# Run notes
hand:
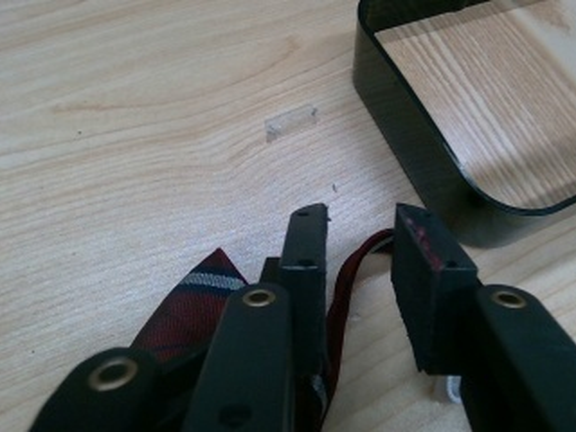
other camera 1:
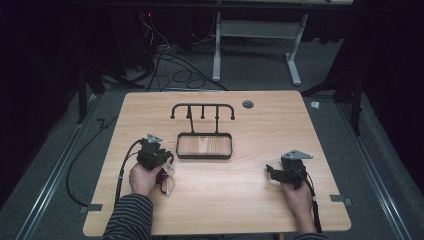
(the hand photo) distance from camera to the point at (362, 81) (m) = 0.144
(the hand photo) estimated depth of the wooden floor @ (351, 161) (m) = 0.141
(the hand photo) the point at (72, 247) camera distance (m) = 0.131
